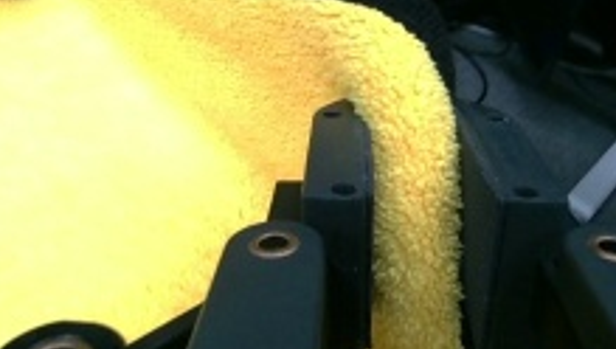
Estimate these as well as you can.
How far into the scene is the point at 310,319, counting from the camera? 0.058 m
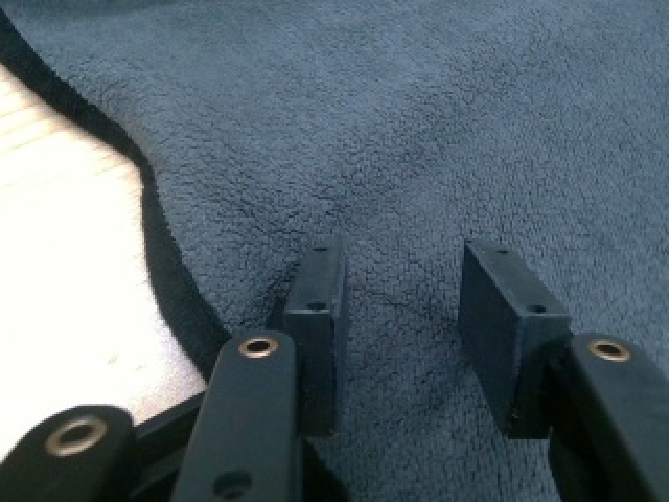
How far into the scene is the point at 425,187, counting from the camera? 0.121 m
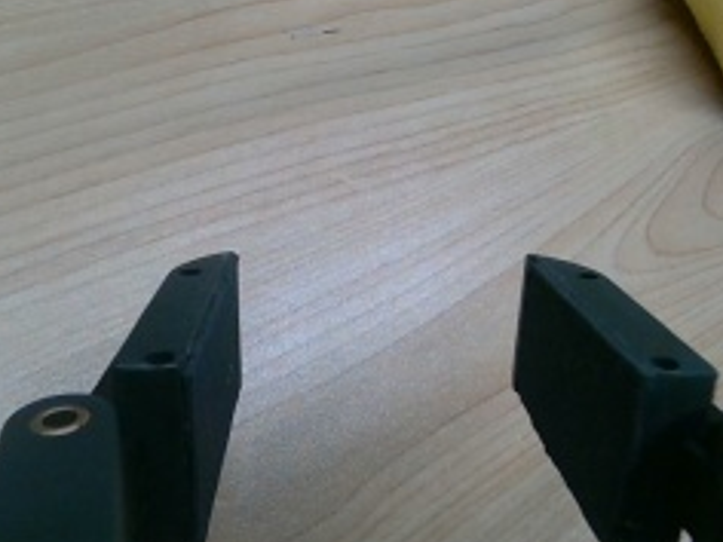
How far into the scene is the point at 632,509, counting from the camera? 0.076 m
